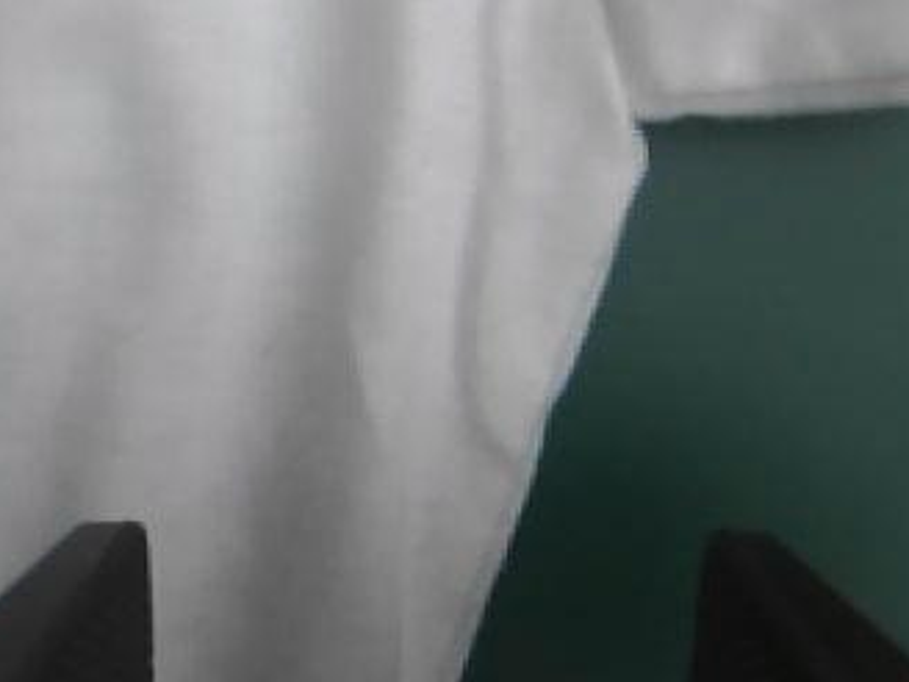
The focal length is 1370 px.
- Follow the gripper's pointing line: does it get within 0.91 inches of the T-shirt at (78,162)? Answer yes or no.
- no
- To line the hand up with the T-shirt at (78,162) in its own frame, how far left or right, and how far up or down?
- left: 1.5 inches, then up: 1.2 inches
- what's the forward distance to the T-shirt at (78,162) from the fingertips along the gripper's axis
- ~1.6 inches
